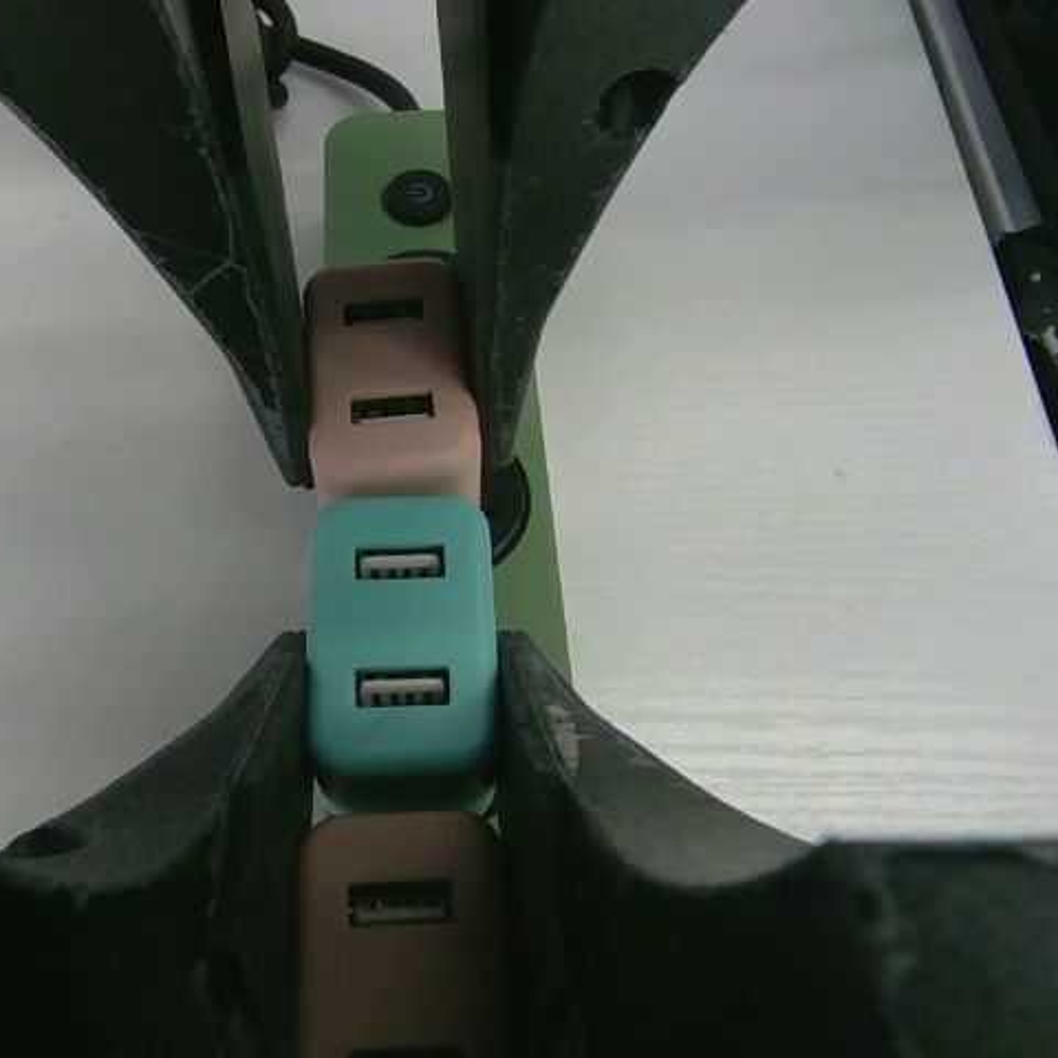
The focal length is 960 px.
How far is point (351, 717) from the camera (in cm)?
12.0
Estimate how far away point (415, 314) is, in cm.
14.9
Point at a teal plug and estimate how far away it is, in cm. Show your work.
Location: (402, 600)
Endpoints: (307, 653), (497, 653)
Size in pixels = 497 − 307 = 190 px
Actual size ≈ 2.5 cm
Distance from the camera = focal length × actual size / size in pixels = 960 × 2.5 / 190 = 12.6 cm
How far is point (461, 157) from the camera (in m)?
0.119
